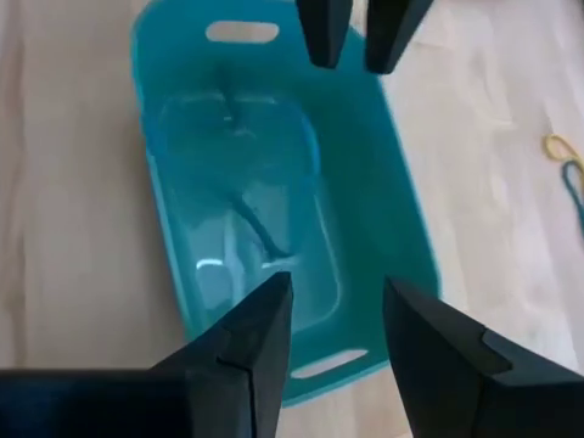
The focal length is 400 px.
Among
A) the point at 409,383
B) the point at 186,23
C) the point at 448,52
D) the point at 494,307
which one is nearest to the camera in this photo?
the point at 409,383

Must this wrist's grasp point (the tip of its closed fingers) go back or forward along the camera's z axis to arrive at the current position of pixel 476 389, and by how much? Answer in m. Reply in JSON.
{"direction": "back", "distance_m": 0.049}

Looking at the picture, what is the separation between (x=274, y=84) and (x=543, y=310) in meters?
0.241

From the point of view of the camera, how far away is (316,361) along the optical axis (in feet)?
0.524

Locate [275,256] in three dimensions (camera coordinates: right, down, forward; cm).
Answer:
(-0.8, 1.9, 20.0)

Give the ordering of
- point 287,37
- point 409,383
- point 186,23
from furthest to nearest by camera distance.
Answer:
point 287,37
point 186,23
point 409,383

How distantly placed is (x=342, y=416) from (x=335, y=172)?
126mm

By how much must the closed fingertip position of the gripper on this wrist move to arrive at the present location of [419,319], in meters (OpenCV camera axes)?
(0.013, 0.001, -0.029)

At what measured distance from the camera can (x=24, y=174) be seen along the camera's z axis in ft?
0.550

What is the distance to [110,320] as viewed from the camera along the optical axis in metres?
0.167

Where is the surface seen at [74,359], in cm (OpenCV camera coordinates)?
(-8.7, 5.6, 15.9)

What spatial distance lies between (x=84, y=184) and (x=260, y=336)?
0.466 ft

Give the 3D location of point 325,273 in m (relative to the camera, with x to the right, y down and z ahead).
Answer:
(0.018, 0.029, 0.207)

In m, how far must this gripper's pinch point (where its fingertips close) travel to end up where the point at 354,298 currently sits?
0.098

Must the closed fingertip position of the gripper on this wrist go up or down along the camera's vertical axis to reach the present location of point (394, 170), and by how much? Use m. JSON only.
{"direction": "up", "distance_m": 0.041}

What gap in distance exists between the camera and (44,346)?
156mm

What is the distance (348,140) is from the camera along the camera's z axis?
0.201 meters

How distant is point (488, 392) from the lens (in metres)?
0.057

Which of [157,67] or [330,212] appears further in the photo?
[330,212]

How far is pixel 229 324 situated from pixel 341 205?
0.146 metres

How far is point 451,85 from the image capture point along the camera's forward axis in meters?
0.292

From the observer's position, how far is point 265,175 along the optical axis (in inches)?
8.20

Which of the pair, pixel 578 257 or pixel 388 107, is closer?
pixel 388 107

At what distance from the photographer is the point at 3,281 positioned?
0.511ft

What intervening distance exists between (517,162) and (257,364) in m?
0.308

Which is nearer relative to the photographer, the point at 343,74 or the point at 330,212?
the point at 343,74

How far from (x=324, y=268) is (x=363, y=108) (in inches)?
3.26
